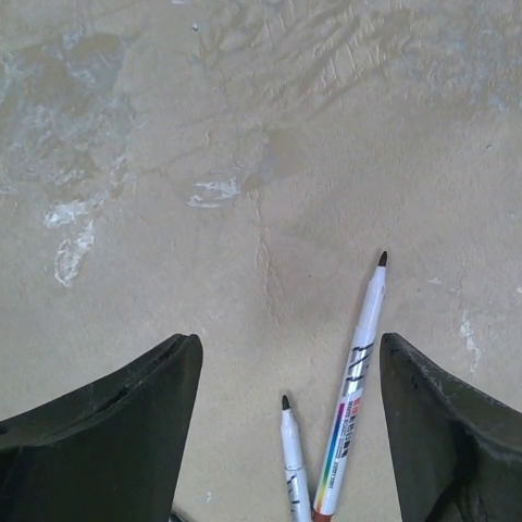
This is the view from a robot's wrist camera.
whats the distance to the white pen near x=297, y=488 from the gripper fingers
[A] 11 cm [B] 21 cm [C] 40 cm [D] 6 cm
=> A
